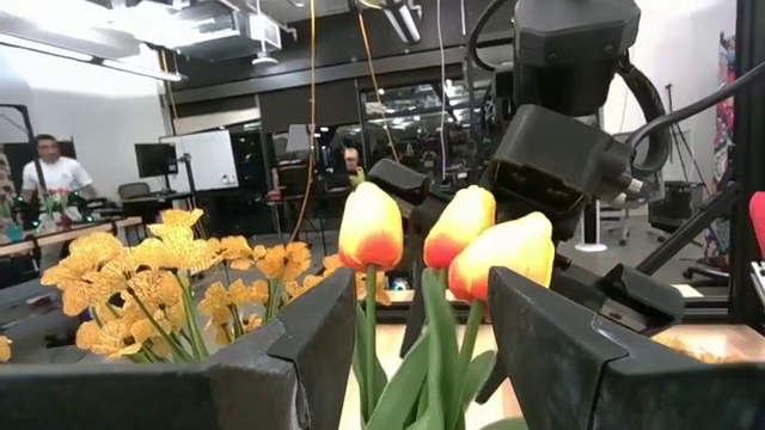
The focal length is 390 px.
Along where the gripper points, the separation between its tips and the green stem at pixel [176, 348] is 8.7 cm.
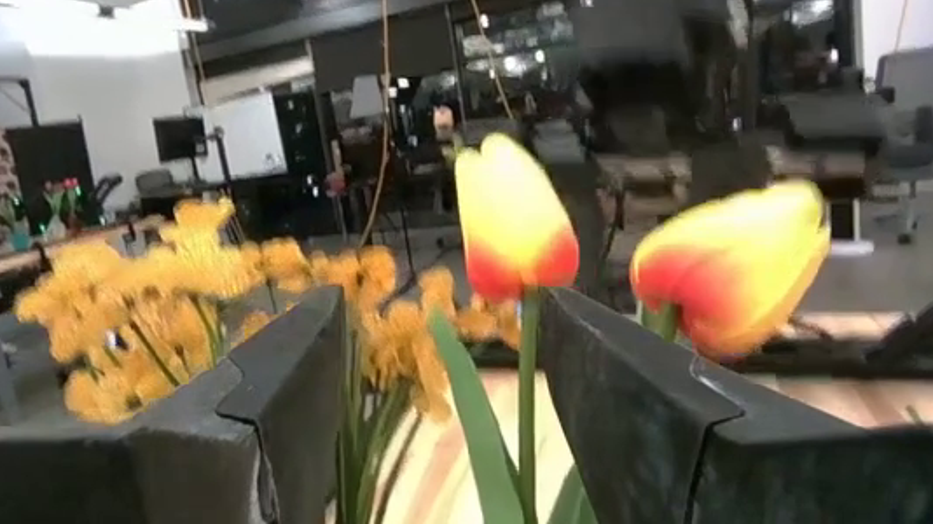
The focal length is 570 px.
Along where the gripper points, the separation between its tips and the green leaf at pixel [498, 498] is 2.5 cm.
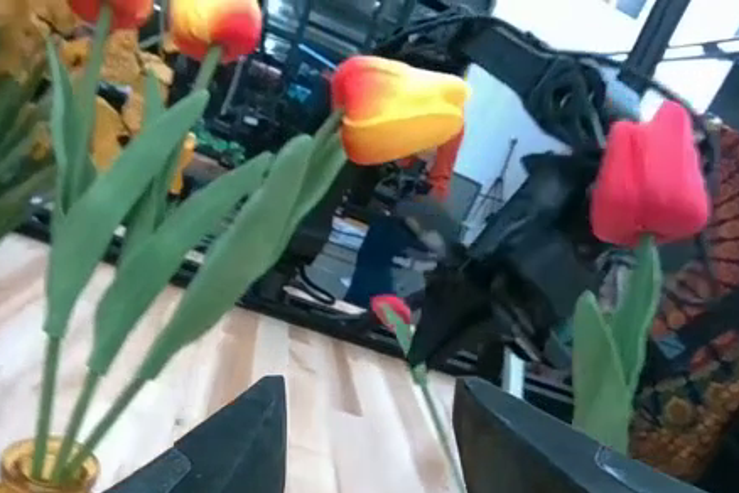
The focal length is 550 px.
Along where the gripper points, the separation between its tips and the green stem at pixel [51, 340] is 9.1 cm.
